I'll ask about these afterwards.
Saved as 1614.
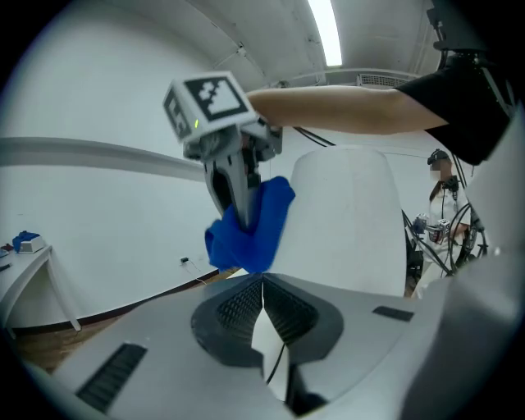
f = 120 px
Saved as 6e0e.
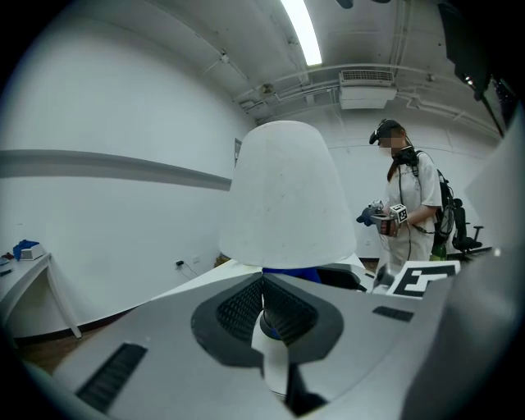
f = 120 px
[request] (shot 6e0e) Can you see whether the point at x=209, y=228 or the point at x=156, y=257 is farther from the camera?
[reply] point at x=209, y=228
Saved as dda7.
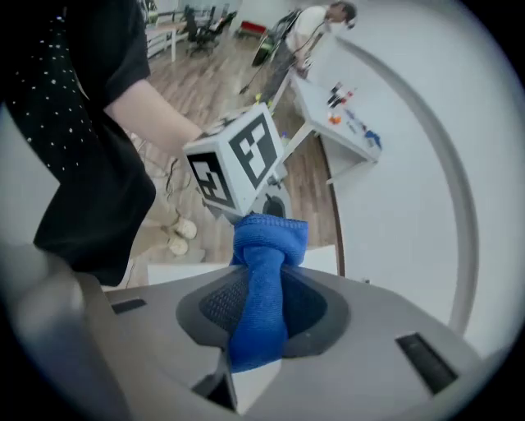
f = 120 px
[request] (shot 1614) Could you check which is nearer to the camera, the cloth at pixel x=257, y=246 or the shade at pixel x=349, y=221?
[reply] shade
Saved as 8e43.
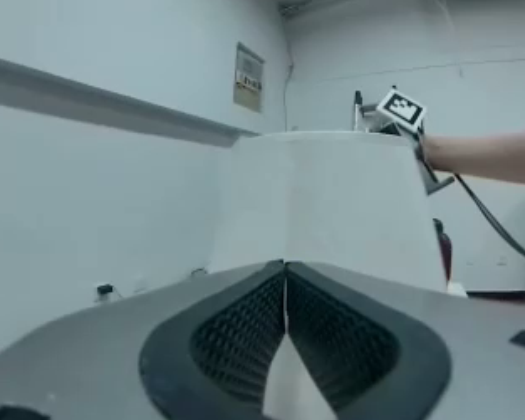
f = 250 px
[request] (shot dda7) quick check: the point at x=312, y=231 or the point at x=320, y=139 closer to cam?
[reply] point at x=312, y=231
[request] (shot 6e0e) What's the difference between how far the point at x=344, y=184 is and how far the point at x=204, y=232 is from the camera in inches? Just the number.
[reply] 13.7
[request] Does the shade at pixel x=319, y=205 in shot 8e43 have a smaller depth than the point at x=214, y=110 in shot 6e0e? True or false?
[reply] True
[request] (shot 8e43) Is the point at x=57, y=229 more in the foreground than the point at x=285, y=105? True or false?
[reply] True
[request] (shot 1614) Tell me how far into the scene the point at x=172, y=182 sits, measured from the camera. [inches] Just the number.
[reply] 43.3
